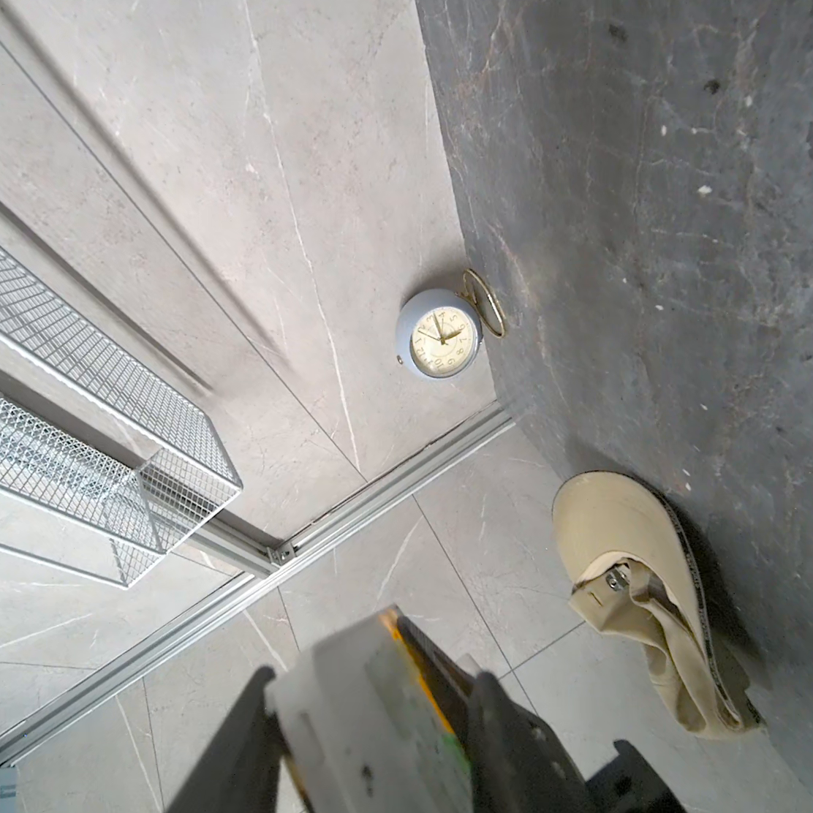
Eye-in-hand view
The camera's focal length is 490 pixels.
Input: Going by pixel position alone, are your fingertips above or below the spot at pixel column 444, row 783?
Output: above
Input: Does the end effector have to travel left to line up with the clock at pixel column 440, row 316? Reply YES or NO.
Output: NO
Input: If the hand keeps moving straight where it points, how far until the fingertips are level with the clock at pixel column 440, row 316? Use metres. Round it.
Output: 0.41 metres
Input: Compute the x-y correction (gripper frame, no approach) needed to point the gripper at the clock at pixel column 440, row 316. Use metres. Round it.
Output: right: 0.07 metres and down: 0.05 metres
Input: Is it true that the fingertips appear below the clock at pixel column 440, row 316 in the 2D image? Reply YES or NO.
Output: YES
